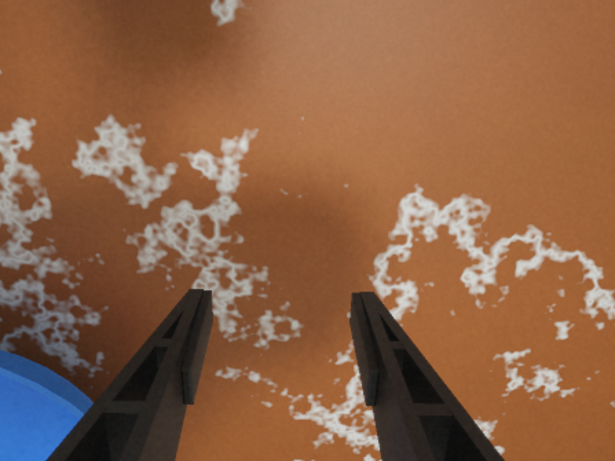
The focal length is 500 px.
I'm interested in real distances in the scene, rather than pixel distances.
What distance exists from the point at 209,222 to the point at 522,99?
12.5 cm

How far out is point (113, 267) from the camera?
0.201 metres

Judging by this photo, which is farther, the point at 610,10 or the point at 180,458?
the point at 180,458

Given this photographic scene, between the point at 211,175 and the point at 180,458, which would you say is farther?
the point at 180,458

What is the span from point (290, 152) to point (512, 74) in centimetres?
8.3

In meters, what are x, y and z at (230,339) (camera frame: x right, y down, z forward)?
(-0.034, 0.047, 0.218)

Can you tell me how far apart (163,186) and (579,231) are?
0.548 feet

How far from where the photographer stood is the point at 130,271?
0.662 ft

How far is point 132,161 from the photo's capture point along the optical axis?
0.183 m

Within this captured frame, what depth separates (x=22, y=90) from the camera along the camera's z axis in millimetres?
171

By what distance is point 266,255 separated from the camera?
0.662 ft

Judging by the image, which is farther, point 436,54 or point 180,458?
point 180,458

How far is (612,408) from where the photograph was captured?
0.244m

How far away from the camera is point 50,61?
0.168m

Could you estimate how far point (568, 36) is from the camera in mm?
173

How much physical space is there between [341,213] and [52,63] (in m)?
0.116

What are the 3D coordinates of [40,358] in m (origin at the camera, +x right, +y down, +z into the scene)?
(-0.117, 0.056, 0.217)
